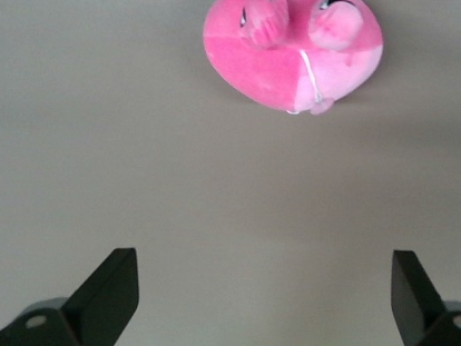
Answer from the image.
Input: How should I move — left/right, up/down — so the gripper aims at the pink toy? (Unit: cm) Roughly is fine.
Output: 1 centimeter right, then 11 centimeters up.
Input: How much farther forward along the gripper's pointing direction is the pink toy than the fingertips? (Unit: cm) Roughly is fine.
Output: 24 centimeters.
